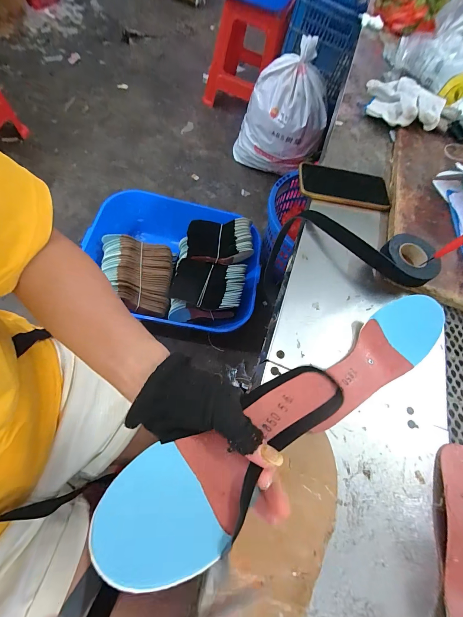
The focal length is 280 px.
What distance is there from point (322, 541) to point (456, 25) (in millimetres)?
999

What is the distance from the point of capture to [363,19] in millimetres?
829

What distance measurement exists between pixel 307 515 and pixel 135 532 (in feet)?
0.64

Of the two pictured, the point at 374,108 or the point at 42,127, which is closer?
the point at 374,108

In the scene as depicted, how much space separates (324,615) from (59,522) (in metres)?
0.31

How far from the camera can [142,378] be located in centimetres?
23.0

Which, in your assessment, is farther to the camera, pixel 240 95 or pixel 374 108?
pixel 240 95

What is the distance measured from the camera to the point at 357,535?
273 millimetres

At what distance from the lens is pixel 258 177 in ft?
4.95

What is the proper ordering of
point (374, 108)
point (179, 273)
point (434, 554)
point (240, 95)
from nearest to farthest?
point (434, 554) < point (374, 108) < point (179, 273) < point (240, 95)

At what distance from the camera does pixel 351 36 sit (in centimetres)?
118.8

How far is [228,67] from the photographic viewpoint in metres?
1.95

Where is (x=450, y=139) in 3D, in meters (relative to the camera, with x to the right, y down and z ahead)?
(0.465, -0.361, 0.598)

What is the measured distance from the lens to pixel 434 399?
1.170 feet

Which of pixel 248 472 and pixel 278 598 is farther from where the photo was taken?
pixel 278 598

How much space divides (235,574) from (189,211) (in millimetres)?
1100

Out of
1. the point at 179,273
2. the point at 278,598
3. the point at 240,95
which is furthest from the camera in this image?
the point at 240,95

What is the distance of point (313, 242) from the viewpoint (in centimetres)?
43.3

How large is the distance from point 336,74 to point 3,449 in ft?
5.65

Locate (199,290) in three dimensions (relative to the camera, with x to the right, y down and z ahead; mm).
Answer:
(-109, -60, 946)

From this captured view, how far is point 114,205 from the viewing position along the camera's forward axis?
110.2cm

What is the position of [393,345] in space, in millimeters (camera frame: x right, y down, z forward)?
(205, 46, 357)

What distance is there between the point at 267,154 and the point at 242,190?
0.20m
